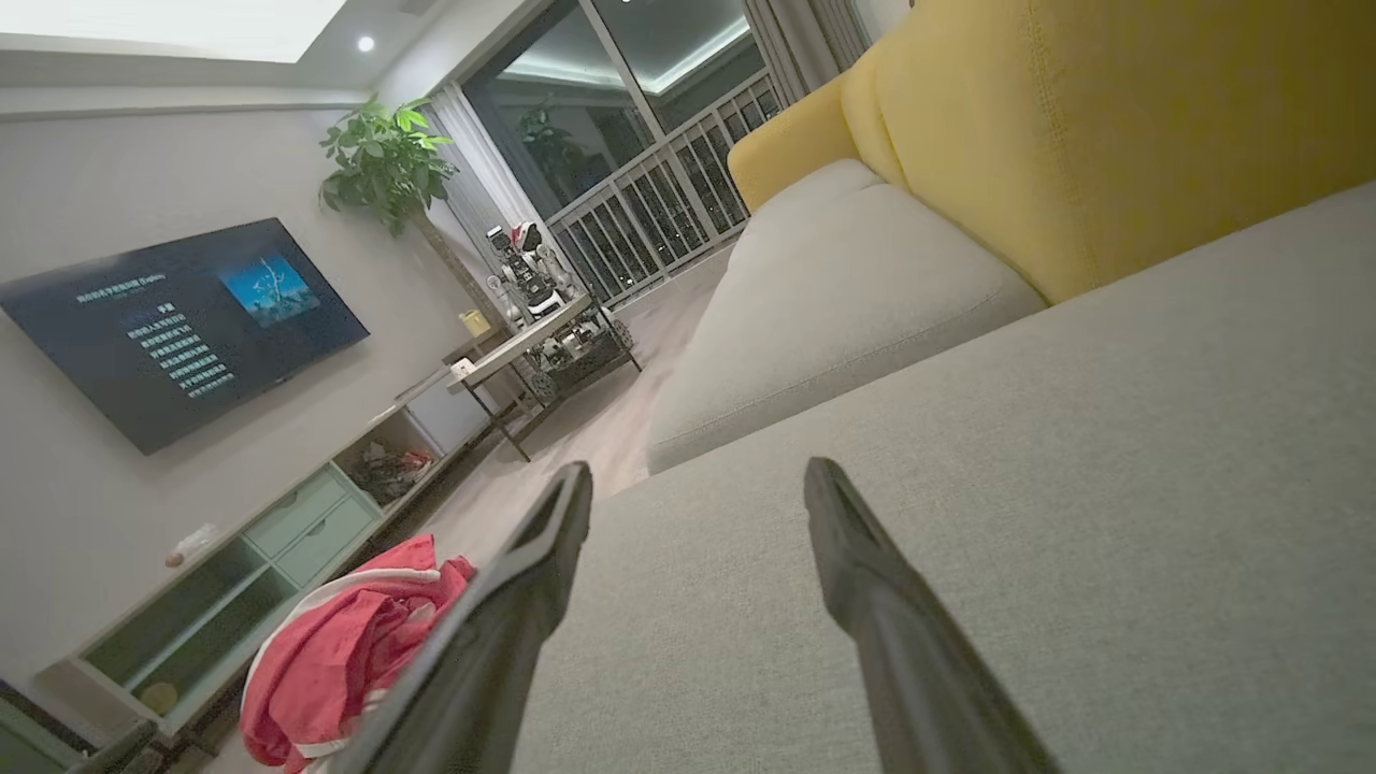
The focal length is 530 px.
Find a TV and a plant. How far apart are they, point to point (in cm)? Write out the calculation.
TV: pixel (183, 323), depth ≈ 198.2 cm
Plant: pixel (387, 160), depth ≈ 283.4 cm
Gap in the image plane ≈ 102.4 cm
Depth gap = 283.4 - 198.2 = 85.2 cm
Total distance = sqrt(gap in the image plane^2 + depth gap^2) = sqrt(102.4^2 + 85.2^2) = 133.2 cm
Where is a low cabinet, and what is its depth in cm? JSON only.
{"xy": [235, 559], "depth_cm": 179.2}
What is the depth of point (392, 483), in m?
2.298
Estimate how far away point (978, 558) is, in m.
0.260
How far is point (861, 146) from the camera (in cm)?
207.0
